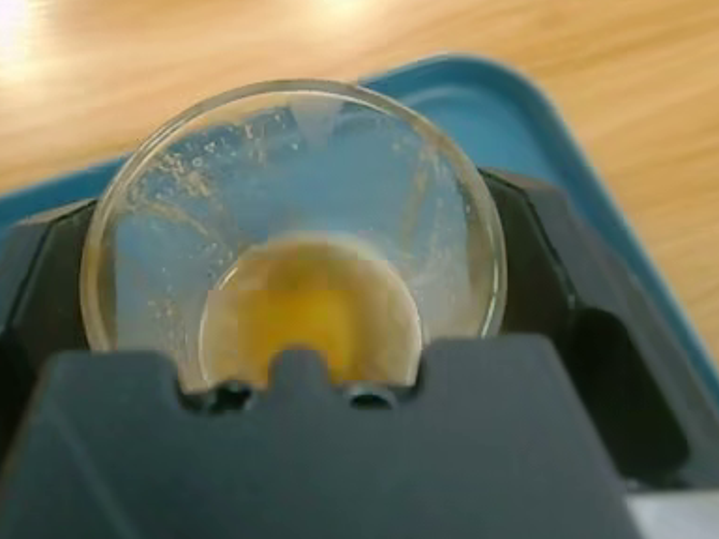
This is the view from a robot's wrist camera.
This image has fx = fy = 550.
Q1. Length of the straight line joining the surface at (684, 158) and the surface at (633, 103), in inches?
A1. 1.1 inches

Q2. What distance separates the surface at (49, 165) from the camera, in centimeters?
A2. 18.1 centimeters

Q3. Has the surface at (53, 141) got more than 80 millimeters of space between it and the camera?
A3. yes

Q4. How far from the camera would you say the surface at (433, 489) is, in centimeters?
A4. 4.9 centimeters

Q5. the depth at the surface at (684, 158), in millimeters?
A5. 220 millimeters

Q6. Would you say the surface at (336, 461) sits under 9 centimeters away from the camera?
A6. yes

